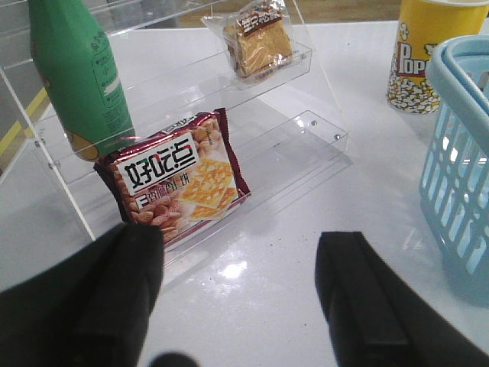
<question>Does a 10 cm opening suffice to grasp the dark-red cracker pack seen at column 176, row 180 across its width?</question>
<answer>No</answer>
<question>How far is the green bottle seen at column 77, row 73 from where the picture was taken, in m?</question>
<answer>0.320 m</answer>
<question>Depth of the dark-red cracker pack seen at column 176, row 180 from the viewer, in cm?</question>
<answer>38.4 cm</answer>
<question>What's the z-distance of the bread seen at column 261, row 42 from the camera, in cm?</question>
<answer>46.2 cm</answer>
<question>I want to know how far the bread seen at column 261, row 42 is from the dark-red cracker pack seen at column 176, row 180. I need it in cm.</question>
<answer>20.5 cm</answer>
